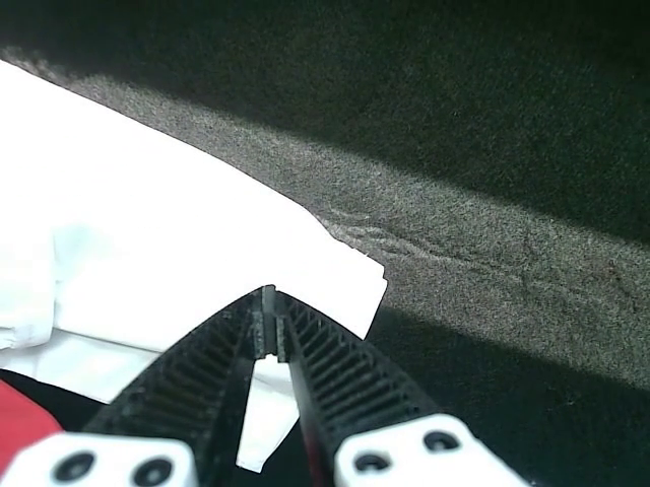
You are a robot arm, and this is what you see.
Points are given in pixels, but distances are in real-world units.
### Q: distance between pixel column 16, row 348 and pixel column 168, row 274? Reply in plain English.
Looks like 3.1 in.

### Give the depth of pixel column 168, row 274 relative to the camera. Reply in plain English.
Approximately 8.9 in.

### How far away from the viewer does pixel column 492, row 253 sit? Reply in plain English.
Pixel column 492, row 253 sits about 9.7 in away.

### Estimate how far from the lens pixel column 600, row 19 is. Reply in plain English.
Pixel column 600, row 19 sits about 8.9 in away.

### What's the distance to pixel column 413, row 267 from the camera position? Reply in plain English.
Its depth is about 9.6 in.

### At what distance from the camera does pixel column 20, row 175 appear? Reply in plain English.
Depth: 8.5 in.

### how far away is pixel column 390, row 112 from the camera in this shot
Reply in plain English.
9.0 in or so.

